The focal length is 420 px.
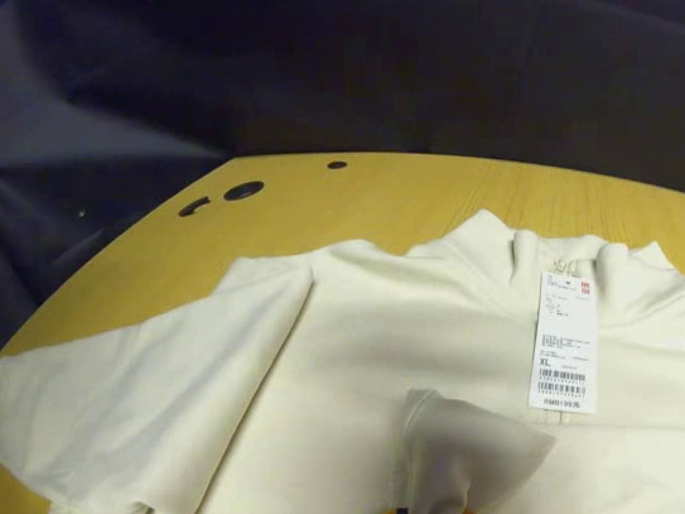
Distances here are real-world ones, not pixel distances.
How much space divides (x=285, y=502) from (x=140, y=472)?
0.073 metres

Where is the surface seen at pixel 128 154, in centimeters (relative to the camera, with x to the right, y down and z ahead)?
(-36.5, -21.3, 59.8)

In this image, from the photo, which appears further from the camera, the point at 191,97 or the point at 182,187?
the point at 182,187

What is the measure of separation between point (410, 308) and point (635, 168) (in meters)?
0.377

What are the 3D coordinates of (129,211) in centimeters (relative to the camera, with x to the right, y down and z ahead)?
(-36.9, -10.7, 63.1)

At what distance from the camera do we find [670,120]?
318mm

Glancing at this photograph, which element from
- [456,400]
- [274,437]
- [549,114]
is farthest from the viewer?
[549,114]

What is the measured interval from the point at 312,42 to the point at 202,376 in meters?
0.420

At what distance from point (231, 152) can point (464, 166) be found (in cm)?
37.5

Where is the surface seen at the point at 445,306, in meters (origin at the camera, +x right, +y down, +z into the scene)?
(0.065, 0.035, 0.249)

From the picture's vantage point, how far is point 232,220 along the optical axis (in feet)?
1.477

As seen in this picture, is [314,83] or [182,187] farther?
[182,187]

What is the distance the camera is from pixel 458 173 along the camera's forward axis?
45.7cm

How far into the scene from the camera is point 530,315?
0.743 ft

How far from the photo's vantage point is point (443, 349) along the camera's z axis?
0.720 ft

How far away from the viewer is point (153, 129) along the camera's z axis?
590 mm

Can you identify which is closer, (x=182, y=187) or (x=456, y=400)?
(x=456, y=400)

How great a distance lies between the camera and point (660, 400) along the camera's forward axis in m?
0.152

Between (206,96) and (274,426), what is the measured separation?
54.1cm

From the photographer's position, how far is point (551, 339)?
0.674ft

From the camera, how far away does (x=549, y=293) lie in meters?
0.236

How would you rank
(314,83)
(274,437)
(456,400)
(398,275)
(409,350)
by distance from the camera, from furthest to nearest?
(314,83)
(398,275)
(409,350)
(274,437)
(456,400)

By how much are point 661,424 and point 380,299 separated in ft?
0.635
